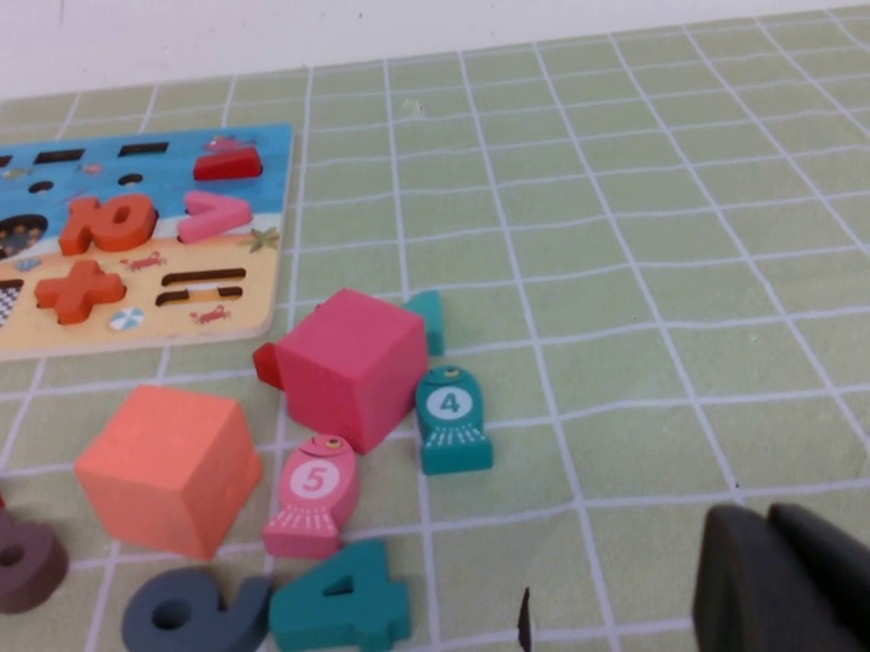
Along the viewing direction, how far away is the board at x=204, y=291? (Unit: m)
~0.378 m
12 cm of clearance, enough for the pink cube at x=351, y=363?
Yep
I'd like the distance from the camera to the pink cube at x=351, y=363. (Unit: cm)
~28.4 cm
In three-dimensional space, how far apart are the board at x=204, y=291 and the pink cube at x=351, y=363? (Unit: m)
~0.124 m
